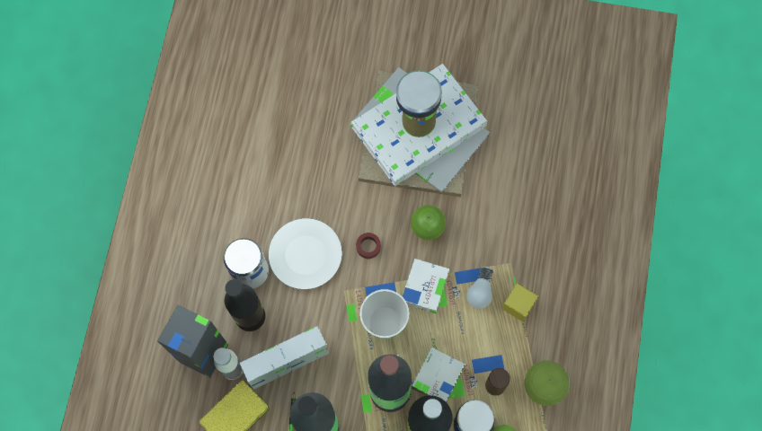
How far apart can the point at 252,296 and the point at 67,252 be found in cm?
106.9

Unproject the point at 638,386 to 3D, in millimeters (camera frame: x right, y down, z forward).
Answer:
(642, 427, 2775)

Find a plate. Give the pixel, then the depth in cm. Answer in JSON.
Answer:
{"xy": [305, 253], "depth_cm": 218.7}

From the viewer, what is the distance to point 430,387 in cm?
207.8

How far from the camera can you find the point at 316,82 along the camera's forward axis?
2.302 meters

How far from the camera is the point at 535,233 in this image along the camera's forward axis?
2198 millimetres

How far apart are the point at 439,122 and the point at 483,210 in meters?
0.196

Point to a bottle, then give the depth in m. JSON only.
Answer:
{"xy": [227, 364], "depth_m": 2.008}

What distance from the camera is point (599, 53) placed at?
7.591 ft

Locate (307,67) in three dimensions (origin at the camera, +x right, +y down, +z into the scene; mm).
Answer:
(-152, -307, 2312)

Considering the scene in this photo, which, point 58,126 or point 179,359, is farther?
point 58,126

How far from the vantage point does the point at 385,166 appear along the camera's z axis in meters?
2.180

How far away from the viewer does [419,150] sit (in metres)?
2.189

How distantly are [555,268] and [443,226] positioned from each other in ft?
0.774

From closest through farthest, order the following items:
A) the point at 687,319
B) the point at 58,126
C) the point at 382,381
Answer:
the point at 382,381 < the point at 687,319 < the point at 58,126

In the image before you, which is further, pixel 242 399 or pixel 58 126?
pixel 58 126

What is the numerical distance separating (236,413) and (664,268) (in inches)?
51.16

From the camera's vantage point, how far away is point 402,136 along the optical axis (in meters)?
2.199

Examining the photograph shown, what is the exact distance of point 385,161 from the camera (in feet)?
7.162
